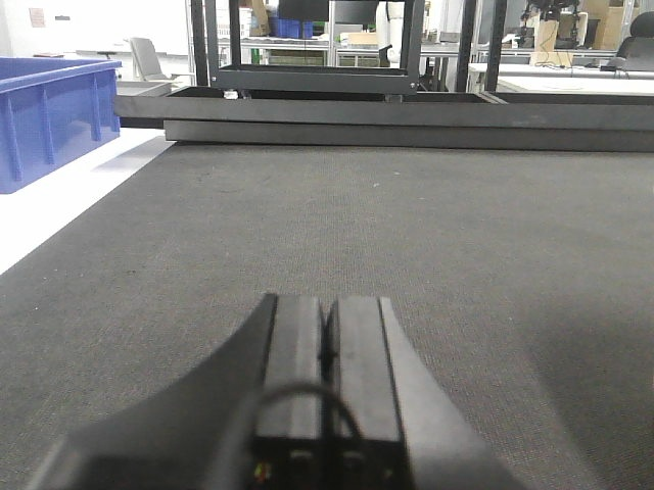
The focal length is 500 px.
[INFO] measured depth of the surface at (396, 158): 872 mm
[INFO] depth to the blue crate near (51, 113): 802 mm
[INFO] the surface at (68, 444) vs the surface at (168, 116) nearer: the surface at (68, 444)
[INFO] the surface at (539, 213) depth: 637 mm
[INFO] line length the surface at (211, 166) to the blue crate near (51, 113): 262 mm
